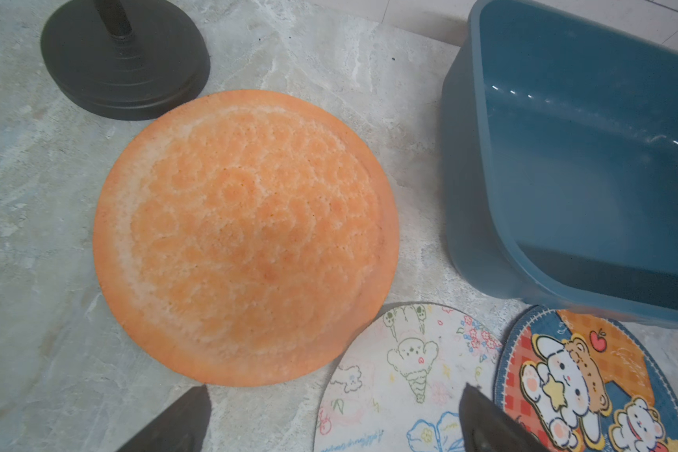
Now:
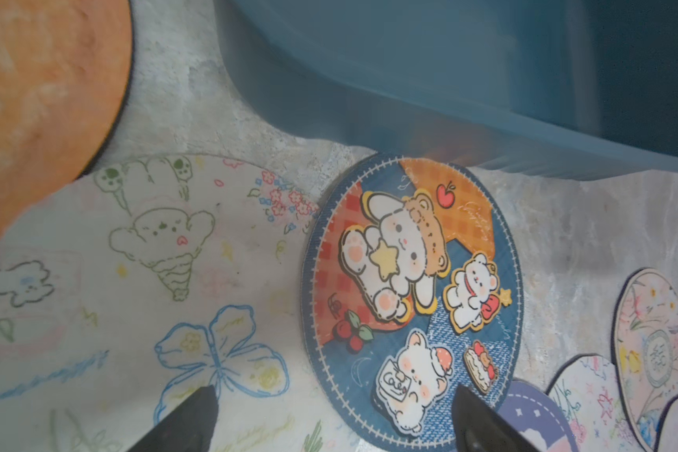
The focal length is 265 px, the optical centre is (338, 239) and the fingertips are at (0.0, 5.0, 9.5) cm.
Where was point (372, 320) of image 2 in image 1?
[550, 445]
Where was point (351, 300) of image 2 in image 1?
[532, 423]
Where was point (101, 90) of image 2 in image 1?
[386, 268]
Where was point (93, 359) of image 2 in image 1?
[376, 435]
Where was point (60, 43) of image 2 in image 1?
[371, 244]
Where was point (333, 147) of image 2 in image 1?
[506, 299]
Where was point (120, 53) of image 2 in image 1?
[394, 246]
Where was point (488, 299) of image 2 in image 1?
[655, 446]
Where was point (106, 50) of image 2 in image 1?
[388, 245]
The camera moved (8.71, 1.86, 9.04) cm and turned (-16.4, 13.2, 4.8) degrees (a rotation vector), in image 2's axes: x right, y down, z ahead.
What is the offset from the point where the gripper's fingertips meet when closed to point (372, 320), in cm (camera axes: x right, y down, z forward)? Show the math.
Same point in image 1: (550, 445)
Lens distortion: small
Without the rotation = (550, 445) rotated by (16.4, -13.2, -4.8) degrees = (453, 315)
Parallax in x = 453 − 372 = 81 px
Pixels from centre = 453 − 338 = 115 px
Depth = (focal length × move right − pixels from centre × move ahead) ÷ parallax = (265 × 8.71 − 115 × 9.04) ÷ 81 = (2308.15 − 1039.6) ÷ 81 = 1268.55 ÷ 81 = 15.7 cm
Right of the camera ≈ 2.0 cm
Down from the camera ≈ 4.5 cm
From the fingertips = (right, down, depth) − fingertips = (2.0, 4.5, 15.7) − (0.0, 5.0, 9.5) = (2.0, -0.5, 6.2) cm
Between the fingers? no
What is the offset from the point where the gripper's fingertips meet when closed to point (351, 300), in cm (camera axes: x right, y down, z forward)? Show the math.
Same point in image 1: (532, 423)
Lens distortion: small
Without the rotation = (532, 423) rotated by (16.4, -13.2, -4.8) degrees = (442, 303)
Parallax in x = 442 − 351 = 91 px
Pixels from centre = 442 − 338 = 104 px
Depth = (focal length × move right − pixels from centre × move ahead) ÷ parallax = (265 × 8.71 − 104 × 9.04) ÷ 91 = (2308.15 − 940.16) ÷ 91 = 1367.99 ÷ 91 = 15.0 cm
Right of the camera ≈ 0.7 cm
Down from the camera ≈ 3.2 cm
From the fingertips = (right, down, depth) − fingertips = (0.7, 3.2, 15.0) − (0.0, 5.0, 9.5) = (0.7, -1.8, 5.5) cm
Between the fingers? no
